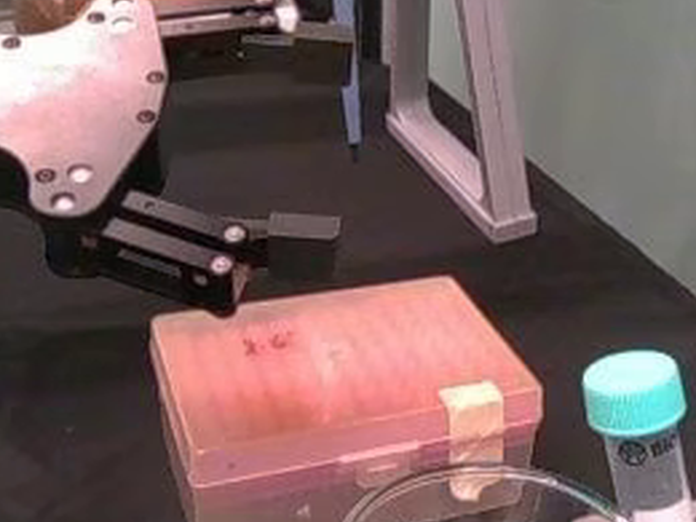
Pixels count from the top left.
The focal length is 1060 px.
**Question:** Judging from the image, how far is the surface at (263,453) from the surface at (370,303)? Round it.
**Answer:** Between the surface at (263,453) and the surface at (370,303), the distance is 9 cm.

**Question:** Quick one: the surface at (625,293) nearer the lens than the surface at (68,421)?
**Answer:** No

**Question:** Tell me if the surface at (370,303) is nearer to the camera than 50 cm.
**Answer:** Yes

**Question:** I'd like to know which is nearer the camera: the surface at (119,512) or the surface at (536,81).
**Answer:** Comparing how far the surface at (119,512) and the surface at (536,81) are from the camera, the nearer is the surface at (119,512).

